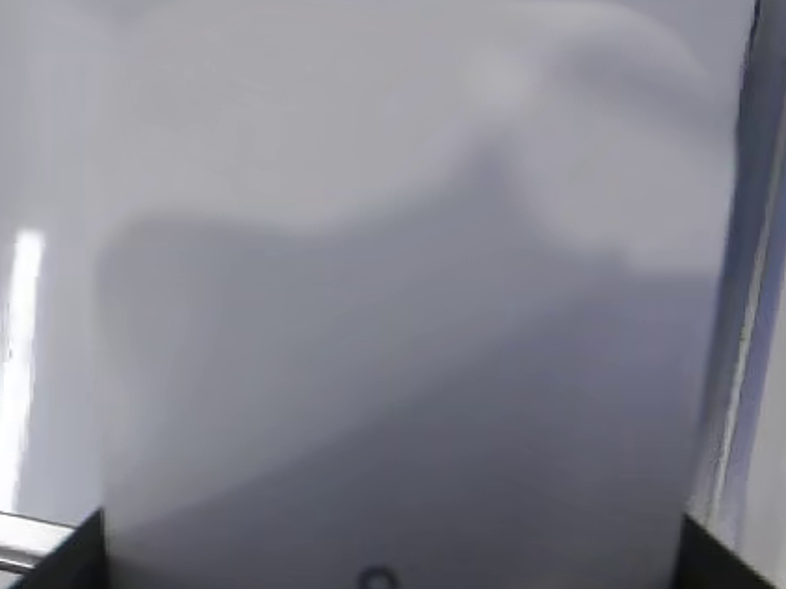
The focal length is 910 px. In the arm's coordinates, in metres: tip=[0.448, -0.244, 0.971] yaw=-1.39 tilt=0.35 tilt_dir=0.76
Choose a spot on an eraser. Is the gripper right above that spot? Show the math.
Eraser: at (402, 413)
Spot straight below the gripper: (378, 549)
Error right in the image ≈ 0.007 m
Error up in the image ≈ 0.023 m
Image right, in the arm's axes = (cos(yaw), sin(yaw)) = (cos(-1.39), sin(-1.39)) = (0.180, -0.984)
Image up, in the arm's axes = (-sin(yaw), cos(yaw)) = (0.984, 0.180)
Move = error right × image right + error up × image up = 0.007 × (0.180, -0.984) + 0.023 × (0.984, 0.180) = (0.024, -0.003) m
Goal = tip + move = (0.448, -0.244) + (0.024, -0.003) = (0.472, -0.247) m
Distance to move = √(0.024² + (-0.003)²) = 0.024 m
Lined up (within 0.02 m)? 0.024 ≥ 0.02, so no
